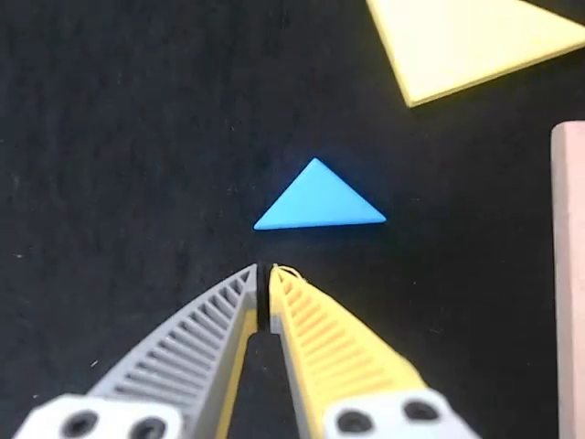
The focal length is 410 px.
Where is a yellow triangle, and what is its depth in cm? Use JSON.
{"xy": [466, 41], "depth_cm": 15.6}
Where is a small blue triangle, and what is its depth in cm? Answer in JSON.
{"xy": [320, 200], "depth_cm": 15.1}
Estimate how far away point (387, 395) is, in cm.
7.7
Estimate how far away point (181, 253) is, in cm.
16.4
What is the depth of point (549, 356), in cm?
14.9
